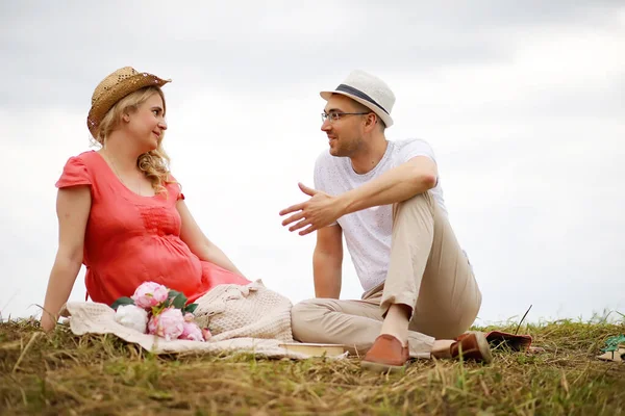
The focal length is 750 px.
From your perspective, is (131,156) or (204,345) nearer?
(204,345)

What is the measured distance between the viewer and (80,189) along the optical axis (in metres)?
5.21

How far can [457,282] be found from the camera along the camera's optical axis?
510 cm

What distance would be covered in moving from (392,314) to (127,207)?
2072 mm

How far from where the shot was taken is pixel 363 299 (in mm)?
5695

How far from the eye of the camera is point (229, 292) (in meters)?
5.37

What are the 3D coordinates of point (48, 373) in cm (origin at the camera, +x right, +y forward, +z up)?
(-134, 378, -84)

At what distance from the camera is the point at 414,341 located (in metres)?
5.05

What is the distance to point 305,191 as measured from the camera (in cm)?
479

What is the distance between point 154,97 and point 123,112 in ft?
0.87

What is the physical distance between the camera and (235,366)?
4.12 m

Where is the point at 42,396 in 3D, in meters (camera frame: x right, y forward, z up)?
(-1.23, 3.40, -0.86)

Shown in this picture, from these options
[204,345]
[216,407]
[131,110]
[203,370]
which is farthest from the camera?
[131,110]

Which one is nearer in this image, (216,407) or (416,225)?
(216,407)

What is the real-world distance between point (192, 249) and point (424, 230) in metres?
2.11

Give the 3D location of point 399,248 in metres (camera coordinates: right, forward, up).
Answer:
(0.54, 4.62, -0.25)

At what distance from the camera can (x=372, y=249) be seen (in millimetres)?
5668

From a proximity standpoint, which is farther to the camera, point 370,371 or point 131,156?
point 131,156

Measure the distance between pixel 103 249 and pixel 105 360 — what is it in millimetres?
1294

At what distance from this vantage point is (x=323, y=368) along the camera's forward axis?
14.2ft

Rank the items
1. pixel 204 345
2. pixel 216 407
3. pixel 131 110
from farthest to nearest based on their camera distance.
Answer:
pixel 131 110 → pixel 204 345 → pixel 216 407

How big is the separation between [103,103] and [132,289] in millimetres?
1405

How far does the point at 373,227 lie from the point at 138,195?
5.81 ft
